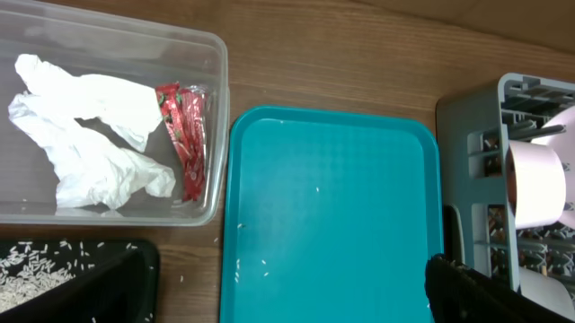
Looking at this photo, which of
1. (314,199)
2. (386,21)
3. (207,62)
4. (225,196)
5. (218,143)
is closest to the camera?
(218,143)

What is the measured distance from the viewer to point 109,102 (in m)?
0.32

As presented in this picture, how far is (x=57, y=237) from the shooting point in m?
0.32

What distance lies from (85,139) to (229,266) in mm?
212

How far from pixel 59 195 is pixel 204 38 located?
218 mm

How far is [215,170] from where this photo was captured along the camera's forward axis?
26.6 cm

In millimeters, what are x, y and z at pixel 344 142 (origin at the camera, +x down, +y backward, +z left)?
(-28, -409, -79)

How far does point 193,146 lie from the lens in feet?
1.09

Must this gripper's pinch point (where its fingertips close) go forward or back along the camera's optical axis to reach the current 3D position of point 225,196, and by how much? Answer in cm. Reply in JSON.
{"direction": "forward", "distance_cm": 26.3}

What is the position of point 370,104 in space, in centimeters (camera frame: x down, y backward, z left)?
(-8.6, -43.2, -12.2)

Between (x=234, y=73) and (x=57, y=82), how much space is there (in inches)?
7.70

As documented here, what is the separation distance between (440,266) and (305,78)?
0.36 meters

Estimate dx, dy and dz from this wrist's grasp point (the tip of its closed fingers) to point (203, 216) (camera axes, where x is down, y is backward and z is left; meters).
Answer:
(0.014, -0.162, 0.074)

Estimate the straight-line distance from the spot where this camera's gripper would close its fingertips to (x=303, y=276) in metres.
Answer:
0.29

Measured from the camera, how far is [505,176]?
343mm

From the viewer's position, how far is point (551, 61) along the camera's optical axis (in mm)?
529

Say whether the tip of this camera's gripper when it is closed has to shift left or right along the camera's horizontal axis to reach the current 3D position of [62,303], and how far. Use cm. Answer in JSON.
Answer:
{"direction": "left", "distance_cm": 4.6}

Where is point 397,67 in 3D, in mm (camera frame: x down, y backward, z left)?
(-148, -453, -170)

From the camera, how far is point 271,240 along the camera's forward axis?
0.37 meters

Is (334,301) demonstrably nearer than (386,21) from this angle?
Yes

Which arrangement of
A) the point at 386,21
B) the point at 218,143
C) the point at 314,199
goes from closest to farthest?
1. the point at 218,143
2. the point at 314,199
3. the point at 386,21

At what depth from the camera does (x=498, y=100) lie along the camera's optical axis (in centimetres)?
35.9

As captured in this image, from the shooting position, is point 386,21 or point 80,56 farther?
point 386,21

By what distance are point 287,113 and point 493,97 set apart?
10.34 inches

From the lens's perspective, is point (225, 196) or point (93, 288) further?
point (225, 196)

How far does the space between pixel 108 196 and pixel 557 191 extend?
503 millimetres

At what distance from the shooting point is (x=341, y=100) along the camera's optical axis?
0.42 metres
